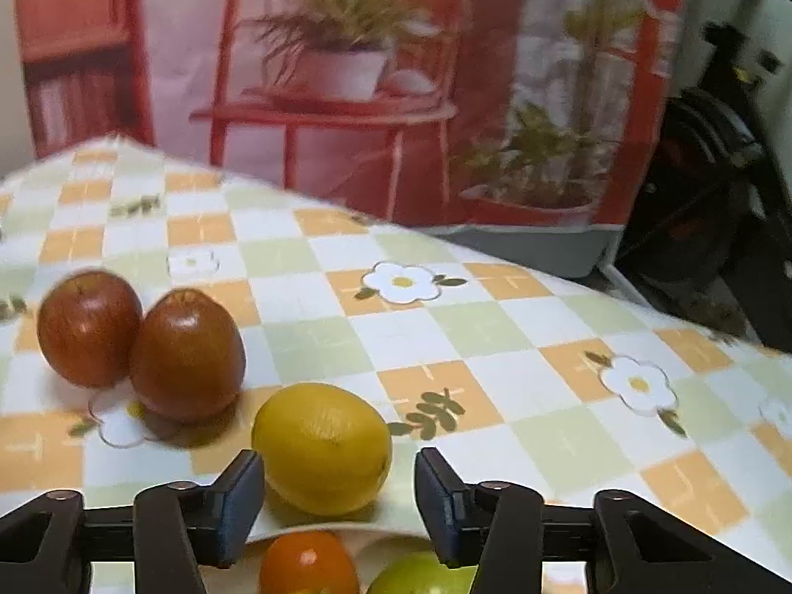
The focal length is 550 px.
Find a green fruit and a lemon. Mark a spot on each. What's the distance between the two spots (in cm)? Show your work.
Green fruit: pixel (416, 583), depth ≈ 16.5 cm
Lemon: pixel (322, 448), depth ≈ 20.7 cm
Difference in the image plane ≈ 4.9 cm
Depth difference = 20.7 − 16.5 = 4.2 cm
Distance = √(difference in the image plane² + depth difference²) = √(4.9² + 4.2²) = 6.5 cm
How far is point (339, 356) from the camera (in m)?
0.32
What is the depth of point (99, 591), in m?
0.20
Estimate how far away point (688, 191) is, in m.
1.02
